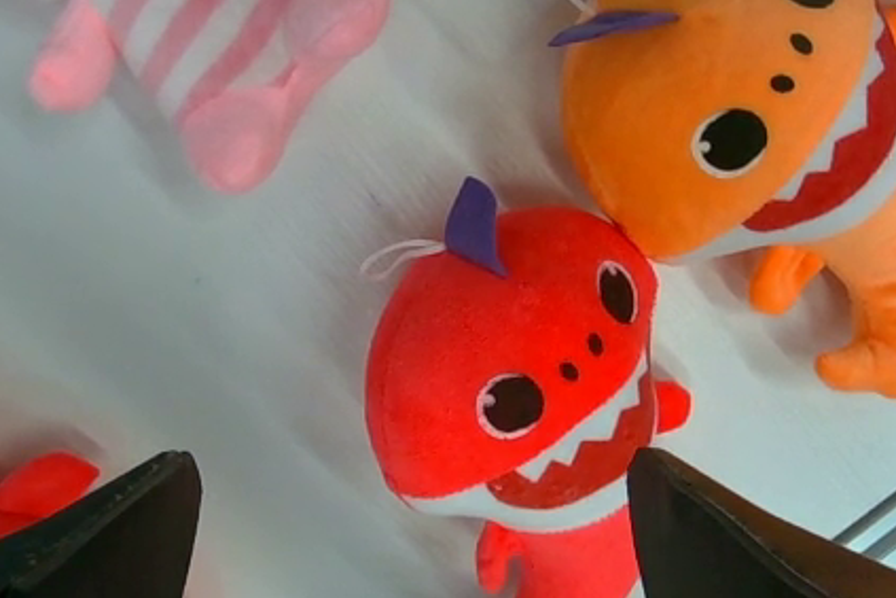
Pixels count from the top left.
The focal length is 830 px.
Along where the gripper points, the separation between its tips and the orange shark near (748, 111) is 15 cm.
Distance from the fingertips to the pink striped plushie near (236, 3): 20 cm.
To line the gripper up with the orange shark near (748, 111), it needs to move 11 cm right.
